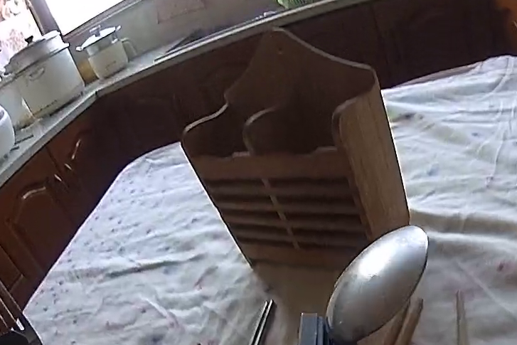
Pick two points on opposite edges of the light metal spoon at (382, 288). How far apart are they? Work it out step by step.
Physical size ≈ 1.7 cm
Opposite edges: (352, 262), (402, 306)
Size in the image = √((402 - 352)² + (306 - 262)²) = 67 px
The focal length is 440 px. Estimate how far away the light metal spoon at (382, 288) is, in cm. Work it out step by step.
Depth = focal length · physical size / size in the image = 440 · 1.7 / 67 = 11.2 cm
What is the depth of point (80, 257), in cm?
49.8
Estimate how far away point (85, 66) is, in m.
1.615
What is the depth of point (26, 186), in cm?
106.3
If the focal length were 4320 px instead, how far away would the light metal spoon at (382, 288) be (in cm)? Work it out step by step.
Depth = focal length · physical size / size in the image = 4320 · 1.7 / 67 = 109.6 cm
